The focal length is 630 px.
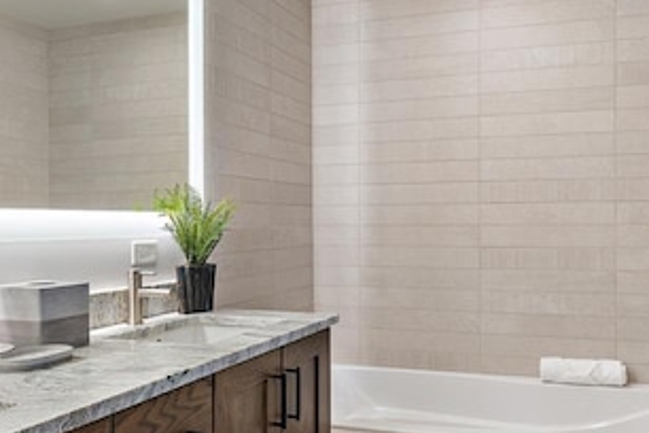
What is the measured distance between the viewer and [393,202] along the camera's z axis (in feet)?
10.9

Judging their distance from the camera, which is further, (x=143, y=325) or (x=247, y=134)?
(x=247, y=134)

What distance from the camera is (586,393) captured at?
2.80 meters

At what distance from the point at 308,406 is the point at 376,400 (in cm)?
121

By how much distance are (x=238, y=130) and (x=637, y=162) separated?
186cm

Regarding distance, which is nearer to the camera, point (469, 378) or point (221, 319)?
point (221, 319)

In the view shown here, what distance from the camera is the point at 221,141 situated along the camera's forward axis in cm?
265

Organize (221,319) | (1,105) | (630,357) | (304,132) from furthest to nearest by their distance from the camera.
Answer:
(304,132)
(630,357)
(221,319)
(1,105)

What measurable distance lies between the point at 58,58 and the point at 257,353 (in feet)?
3.62

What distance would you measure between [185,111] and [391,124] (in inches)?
49.1

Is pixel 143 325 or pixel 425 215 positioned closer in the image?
pixel 143 325

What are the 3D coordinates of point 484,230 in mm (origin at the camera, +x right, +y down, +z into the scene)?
(826, 70, 3129)

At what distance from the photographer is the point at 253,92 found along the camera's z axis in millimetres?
2909

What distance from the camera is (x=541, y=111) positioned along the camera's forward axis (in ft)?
9.87

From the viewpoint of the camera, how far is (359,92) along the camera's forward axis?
3.40m

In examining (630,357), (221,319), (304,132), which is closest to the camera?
(221,319)

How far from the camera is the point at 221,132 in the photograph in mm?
2653

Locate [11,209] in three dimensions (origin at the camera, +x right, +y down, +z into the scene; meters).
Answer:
(-0.88, -0.02, 1.88)

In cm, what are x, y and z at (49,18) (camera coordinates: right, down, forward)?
(-82, -60, 198)

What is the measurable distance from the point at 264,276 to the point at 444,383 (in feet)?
3.48

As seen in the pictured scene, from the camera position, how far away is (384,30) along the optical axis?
3.34m

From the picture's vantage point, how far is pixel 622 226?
2851 mm

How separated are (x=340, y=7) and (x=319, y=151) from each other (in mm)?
800
